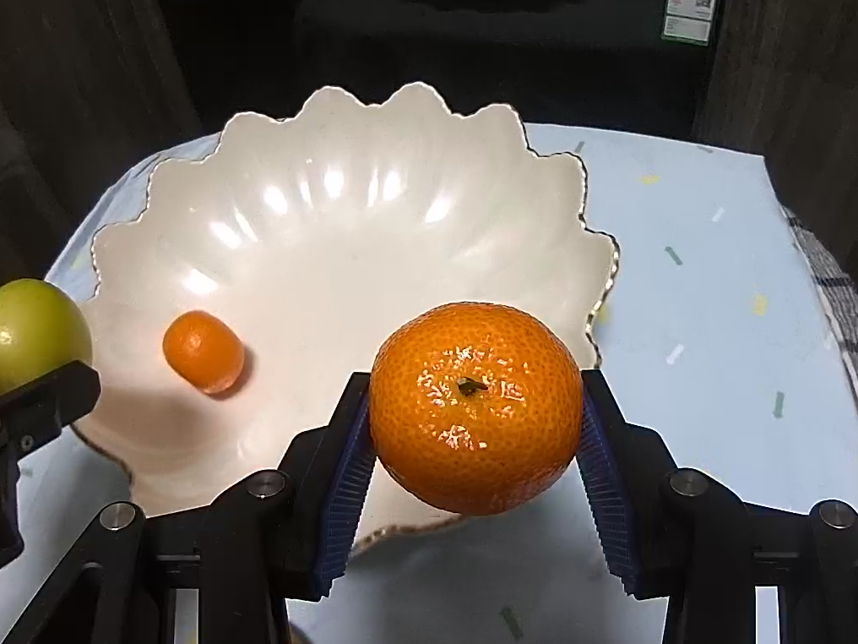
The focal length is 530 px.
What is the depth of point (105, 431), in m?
0.18
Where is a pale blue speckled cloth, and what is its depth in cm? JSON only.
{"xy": [704, 308], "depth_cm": 27.6}
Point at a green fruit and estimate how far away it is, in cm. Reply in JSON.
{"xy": [30, 335], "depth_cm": 11.5}
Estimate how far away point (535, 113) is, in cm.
50.9
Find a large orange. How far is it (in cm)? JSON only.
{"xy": [478, 406], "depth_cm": 9.1}
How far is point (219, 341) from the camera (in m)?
0.23
